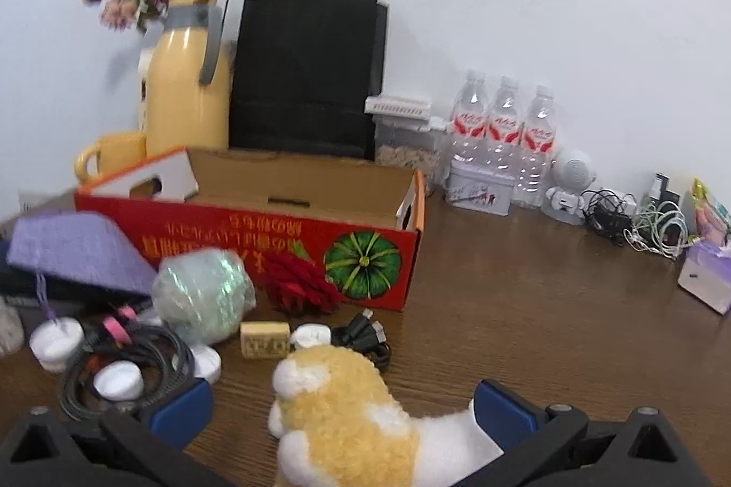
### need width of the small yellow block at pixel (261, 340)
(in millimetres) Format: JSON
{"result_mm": 31}

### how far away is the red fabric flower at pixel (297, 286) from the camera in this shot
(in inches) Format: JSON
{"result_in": 11.0}

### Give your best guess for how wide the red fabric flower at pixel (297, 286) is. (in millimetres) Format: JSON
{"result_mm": 50}

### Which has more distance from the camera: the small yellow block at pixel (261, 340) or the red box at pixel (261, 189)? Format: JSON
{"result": "red box"}

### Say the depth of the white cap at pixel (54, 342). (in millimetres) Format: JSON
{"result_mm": 219}

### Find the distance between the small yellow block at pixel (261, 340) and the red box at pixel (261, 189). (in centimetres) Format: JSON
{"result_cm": 32.7}

